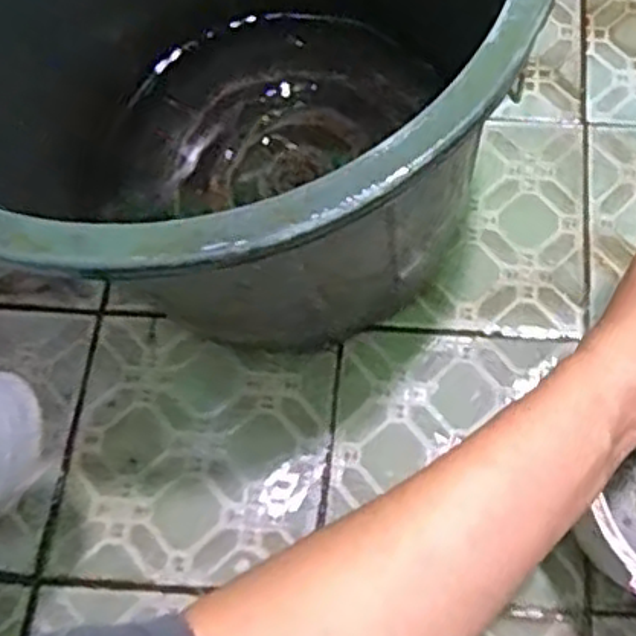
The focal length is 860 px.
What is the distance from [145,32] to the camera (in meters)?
0.725

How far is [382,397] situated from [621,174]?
28.5cm

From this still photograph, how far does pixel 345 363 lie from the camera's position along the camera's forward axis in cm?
71.3

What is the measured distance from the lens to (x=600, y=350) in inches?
15.81

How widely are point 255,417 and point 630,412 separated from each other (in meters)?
0.374

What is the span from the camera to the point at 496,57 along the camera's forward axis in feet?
1.192

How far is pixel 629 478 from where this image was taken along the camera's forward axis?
24.32 inches

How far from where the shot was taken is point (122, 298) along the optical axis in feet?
2.526

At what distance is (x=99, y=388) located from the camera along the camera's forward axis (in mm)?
745

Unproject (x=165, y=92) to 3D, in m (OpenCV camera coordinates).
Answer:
(-0.132, -0.201, 0.769)

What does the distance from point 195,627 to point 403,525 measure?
0.282 feet

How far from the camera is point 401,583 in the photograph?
0.363 meters

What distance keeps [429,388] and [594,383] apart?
0.315 m

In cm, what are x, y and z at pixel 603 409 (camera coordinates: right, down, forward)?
(13.3, 4.2, 39.5)

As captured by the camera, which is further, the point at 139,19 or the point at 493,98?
the point at 139,19

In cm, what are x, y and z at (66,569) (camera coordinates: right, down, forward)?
(-17.8, 17.8, 72.2)

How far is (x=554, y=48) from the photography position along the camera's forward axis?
769 mm

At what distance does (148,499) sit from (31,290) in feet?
0.666

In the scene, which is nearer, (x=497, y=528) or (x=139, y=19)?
(x=497, y=528)

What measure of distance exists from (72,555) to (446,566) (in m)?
0.425
